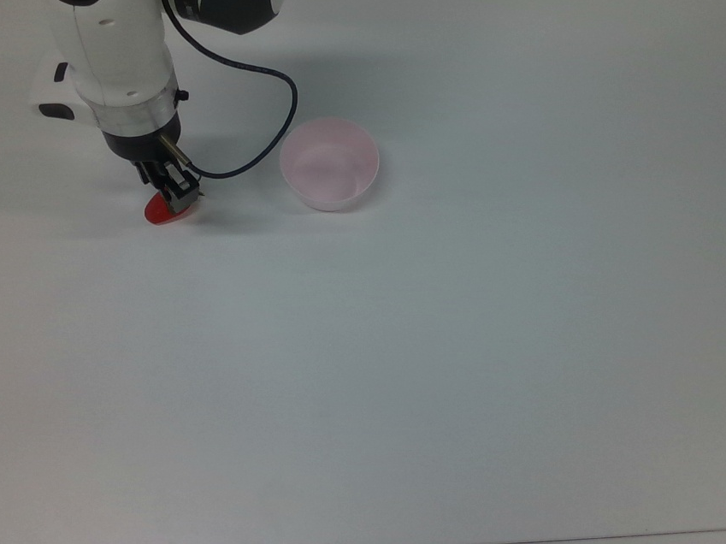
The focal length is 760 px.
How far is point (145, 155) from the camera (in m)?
0.74
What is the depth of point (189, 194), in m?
0.80
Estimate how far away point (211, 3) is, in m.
0.64
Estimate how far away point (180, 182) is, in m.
0.77
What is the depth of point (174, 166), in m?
0.78
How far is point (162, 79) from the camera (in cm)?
66.2
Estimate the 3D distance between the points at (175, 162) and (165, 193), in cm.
5.6
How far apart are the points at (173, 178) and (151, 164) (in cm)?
2.7
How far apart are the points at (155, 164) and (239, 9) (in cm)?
20.6
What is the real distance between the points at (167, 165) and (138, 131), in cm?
8.5
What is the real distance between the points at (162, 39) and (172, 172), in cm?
17.5
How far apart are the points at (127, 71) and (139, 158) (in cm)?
14.1
